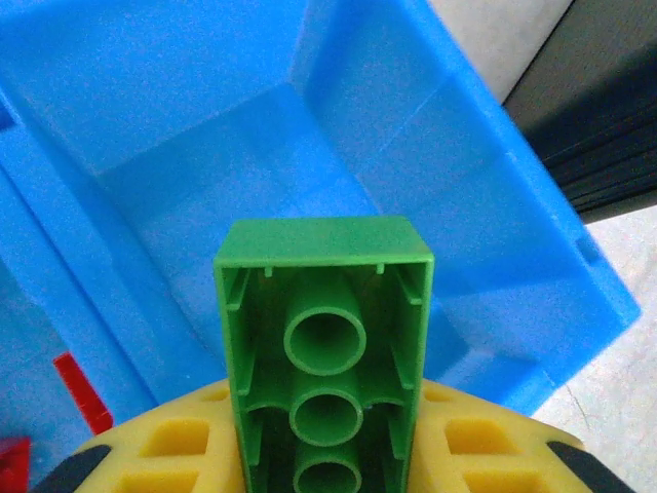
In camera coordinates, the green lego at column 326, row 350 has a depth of 7 centimeters.
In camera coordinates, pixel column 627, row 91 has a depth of 15 centimeters.
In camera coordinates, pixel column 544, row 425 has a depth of 7 centimeters.
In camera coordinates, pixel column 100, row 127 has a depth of 18 centimeters.
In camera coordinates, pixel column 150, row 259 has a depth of 21 centimeters.
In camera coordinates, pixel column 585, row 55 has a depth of 19 centimeters.
